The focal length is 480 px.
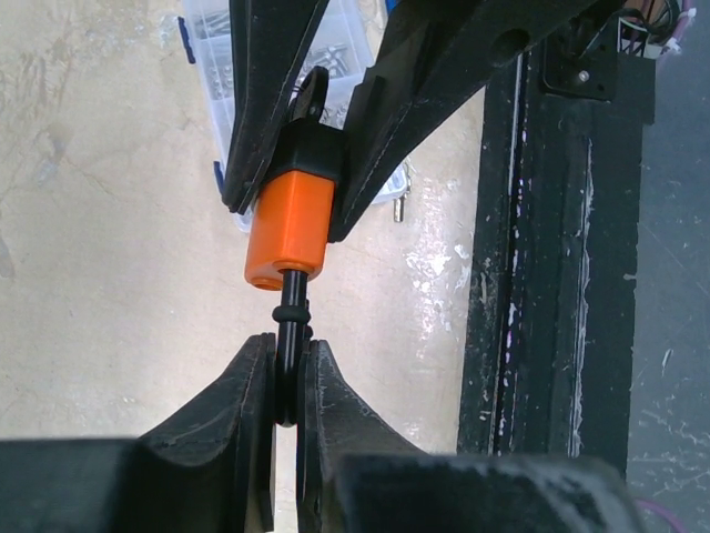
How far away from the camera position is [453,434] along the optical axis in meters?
0.396

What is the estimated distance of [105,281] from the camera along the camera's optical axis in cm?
35.8

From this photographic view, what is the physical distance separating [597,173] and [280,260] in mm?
404

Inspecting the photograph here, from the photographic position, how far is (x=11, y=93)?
36.2cm

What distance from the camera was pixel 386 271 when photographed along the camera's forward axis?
0.404 m

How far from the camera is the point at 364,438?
0.075 meters

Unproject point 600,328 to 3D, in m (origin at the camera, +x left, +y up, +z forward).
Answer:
(-0.209, -0.053, 0.425)

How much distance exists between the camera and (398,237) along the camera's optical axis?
41.0 centimetres

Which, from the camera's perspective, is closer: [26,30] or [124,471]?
[124,471]

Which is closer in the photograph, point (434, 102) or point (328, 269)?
point (434, 102)

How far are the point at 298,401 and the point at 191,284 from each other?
30.4 cm

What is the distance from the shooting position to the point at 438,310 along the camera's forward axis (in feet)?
1.339

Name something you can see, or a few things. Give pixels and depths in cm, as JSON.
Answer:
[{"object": "black shackle", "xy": [291, 334], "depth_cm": 12.9}, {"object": "padlock", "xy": [290, 228], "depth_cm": 13.0}]

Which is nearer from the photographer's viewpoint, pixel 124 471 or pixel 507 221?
pixel 124 471

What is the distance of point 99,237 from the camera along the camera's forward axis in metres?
0.361

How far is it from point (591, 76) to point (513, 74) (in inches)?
2.75

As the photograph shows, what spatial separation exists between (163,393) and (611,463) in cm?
36.8

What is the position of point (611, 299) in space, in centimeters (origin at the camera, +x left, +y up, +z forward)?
(-22.1, -2.8, 43.1)
